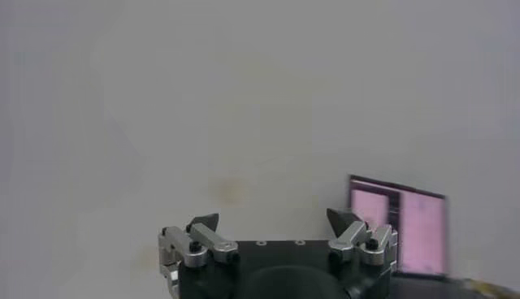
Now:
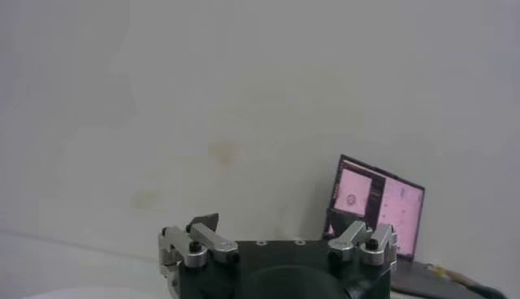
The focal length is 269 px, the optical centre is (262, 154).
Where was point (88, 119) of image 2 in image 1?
[71, 176]
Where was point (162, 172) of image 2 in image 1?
[158, 222]
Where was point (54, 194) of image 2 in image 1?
[40, 264]
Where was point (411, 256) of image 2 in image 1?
[443, 275]
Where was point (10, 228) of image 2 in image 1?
out of view
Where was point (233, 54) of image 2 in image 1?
[219, 84]
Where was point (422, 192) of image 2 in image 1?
[442, 201]
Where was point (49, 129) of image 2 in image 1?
[29, 193]
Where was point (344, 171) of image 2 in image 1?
[355, 192]
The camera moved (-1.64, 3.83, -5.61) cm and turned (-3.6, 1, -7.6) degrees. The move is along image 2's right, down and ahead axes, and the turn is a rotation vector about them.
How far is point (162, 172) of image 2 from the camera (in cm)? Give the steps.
Match in image 1: (158, 222)
Lens distortion: small
Corrected for the turn = (158, 222) rotated by (3.6, -1, 7.6) degrees = (147, 190)
Parallax in y = 190 - 172 = 18 px
Pixels from centre = 190 - 154 = 36 px
Depth = (focal length · move down - pixels from centre · move ahead) / parallax = (269 · 3.83 - 36 · (-5.61)) / 18 = (1030.27 - (-201.96)) / 18 = 1232.23 / 18 = 68.5 cm
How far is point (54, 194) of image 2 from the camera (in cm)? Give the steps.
Match in image 1: (40, 264)
Lens distortion: small
Corrected for the turn = (40, 264) rotated by (3.6, -1, 7.6) degrees = (25, 216)
Parallax in x = 25 - 54 = -29 px
Pixels from centre = 25 - 262 = -237 px
Depth = (focal length · move right - pixels from centre · move ahead) / parallax = (269 · (-1.64) - (-237) · (-5.61)) / (-29) = (-441.16 - 1329.57) / (-29) = -1770.73 / (-29) = 61.1 cm
